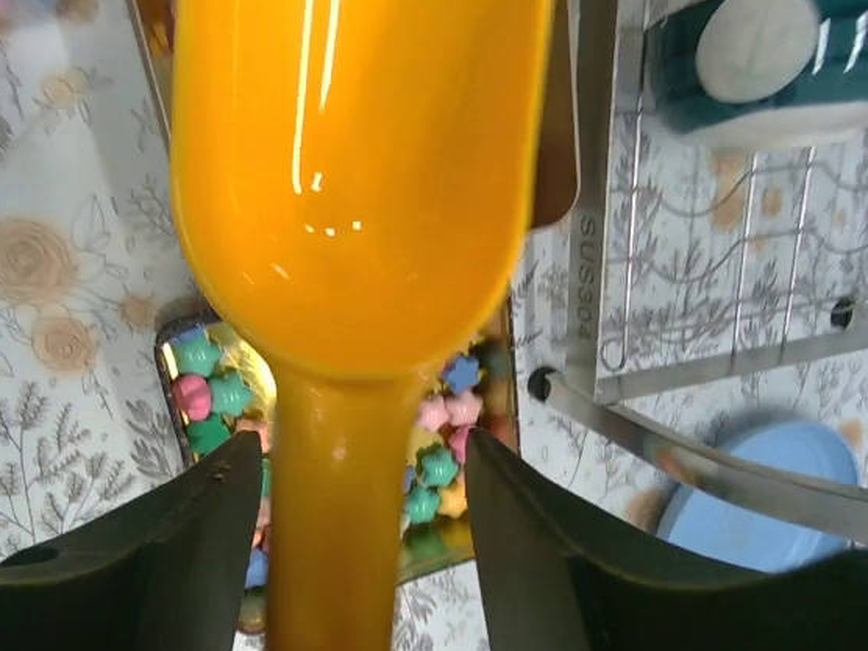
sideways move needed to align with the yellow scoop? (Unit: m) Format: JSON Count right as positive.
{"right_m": -0.001}
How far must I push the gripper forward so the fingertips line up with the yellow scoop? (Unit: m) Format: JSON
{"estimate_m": 0.024}
